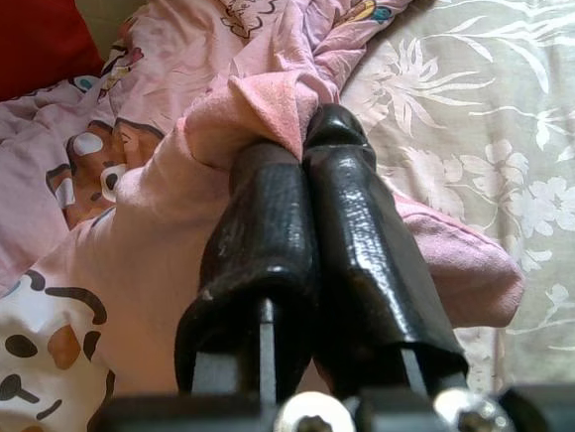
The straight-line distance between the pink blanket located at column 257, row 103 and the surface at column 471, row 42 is 568 millimetres.
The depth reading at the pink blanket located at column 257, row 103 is 79 millimetres.
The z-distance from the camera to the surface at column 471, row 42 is 536 millimetres.
